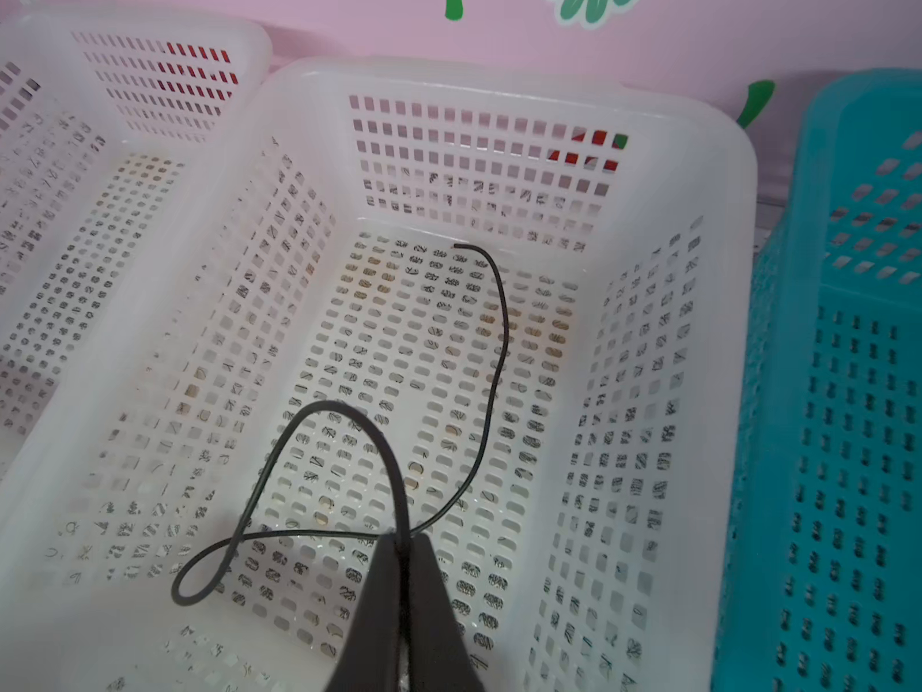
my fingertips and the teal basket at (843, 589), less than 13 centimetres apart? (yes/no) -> No.
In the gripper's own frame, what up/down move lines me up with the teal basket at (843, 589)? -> Down: 10.5 centimetres.
